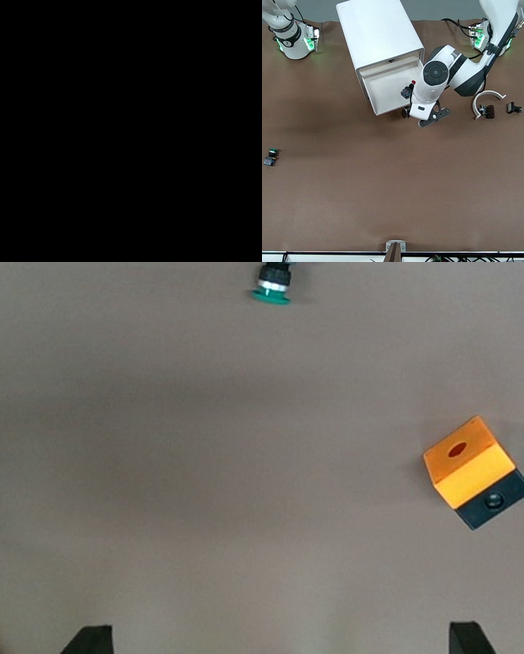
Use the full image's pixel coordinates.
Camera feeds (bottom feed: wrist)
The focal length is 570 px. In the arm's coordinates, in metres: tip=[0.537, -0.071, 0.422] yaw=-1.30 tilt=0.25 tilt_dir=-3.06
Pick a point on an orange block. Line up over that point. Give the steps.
Orange block: pixel (475, 470)
Where the gripper would land: (325, 333)
Offset right in the picture ≈ 0.142 m
Offset up in the picture ≈ -0.114 m
Picture right, in the arm's axes = (cos(yaw), sin(yaw)) = (cos(-1.30), sin(-1.30)) = (0.267, -0.964)
Picture up, in the arm's axes = (-sin(yaw), cos(yaw)) = (0.964, 0.267)
Move = offset right × picture right + offset up × picture up = 0.142 × (0.267, -0.964) + (-0.114) × (0.964, 0.267) = (-0.072, -0.167) m
New position = tip + move = (0.537, -0.071) + (-0.072, -0.167) = (0.465, -0.238) m
Length of the move = √((-0.072)² + (-0.167)²) = 0.182 m
Already lined up (within 0.02 m)? 0.182 ≥ 0.02, so no
